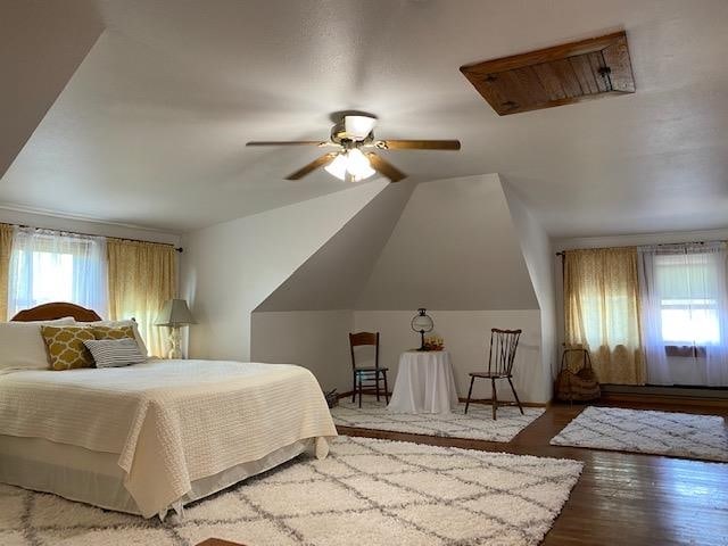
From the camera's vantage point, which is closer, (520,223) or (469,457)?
(469,457)

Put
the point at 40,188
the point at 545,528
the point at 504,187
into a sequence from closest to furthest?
the point at 545,528 < the point at 40,188 < the point at 504,187

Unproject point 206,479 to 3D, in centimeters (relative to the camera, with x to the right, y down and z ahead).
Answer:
(-93, 122, 317)

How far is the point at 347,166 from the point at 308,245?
6.52ft

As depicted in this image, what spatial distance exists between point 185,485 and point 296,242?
2.96 metres

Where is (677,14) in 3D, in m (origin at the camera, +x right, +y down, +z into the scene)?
(1.27, -1.05, 2.16)

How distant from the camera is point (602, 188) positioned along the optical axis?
4953mm

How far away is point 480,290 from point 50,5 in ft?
17.1

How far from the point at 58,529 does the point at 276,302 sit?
321 centimetres

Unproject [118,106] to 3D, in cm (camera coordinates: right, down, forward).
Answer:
(-132, -89, 287)

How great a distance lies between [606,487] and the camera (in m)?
3.35

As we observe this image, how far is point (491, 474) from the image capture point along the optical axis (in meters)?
3.59

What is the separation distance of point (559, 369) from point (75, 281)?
601 cm

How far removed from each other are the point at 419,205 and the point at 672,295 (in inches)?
151

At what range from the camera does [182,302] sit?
5.78 meters

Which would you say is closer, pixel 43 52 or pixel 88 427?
pixel 43 52

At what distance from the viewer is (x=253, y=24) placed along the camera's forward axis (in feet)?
7.07

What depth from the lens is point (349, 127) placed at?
10.3ft

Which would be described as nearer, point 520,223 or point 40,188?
point 40,188

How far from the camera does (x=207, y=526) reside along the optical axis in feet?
9.18

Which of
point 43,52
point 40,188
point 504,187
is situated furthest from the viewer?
point 504,187

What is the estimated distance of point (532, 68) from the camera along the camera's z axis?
8.38 feet

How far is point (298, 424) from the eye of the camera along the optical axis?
12.7 ft
